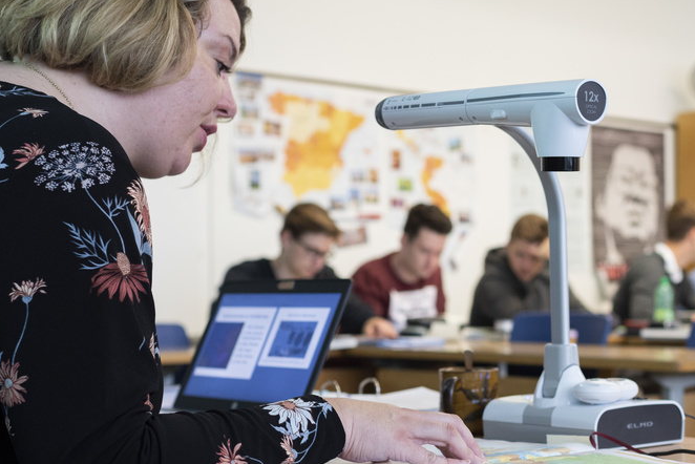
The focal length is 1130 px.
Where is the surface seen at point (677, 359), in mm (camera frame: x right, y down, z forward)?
(841, 324, 2813)

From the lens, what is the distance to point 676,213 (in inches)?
232

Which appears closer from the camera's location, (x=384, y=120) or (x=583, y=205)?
(x=384, y=120)

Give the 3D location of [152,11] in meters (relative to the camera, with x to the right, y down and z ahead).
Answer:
(-0.17, -0.19, 1.04)

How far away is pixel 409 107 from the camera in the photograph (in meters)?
1.43

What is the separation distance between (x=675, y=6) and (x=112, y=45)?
23.6ft

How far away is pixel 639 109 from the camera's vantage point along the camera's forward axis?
7382 millimetres

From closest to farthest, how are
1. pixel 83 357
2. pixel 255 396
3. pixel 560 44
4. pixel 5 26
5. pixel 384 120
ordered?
1. pixel 83 357
2. pixel 5 26
3. pixel 384 120
4. pixel 255 396
5. pixel 560 44

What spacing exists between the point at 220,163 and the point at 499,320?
1552 millimetres

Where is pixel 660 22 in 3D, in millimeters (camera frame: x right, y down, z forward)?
(2116, -1421, 7565)

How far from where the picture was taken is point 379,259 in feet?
17.0

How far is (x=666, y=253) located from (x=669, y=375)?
2.68 meters

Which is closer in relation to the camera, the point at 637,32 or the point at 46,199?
the point at 46,199

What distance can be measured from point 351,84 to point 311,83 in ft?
0.82

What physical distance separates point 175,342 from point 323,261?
63cm

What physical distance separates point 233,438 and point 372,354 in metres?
2.67

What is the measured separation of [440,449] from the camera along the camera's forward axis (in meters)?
1.07

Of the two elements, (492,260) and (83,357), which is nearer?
(83,357)

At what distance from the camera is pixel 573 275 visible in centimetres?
695

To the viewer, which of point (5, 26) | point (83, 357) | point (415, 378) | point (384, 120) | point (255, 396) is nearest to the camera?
point (83, 357)

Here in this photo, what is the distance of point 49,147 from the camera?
91 cm

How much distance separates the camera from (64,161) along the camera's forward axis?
35.6 inches

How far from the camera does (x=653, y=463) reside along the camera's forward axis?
42.3 inches
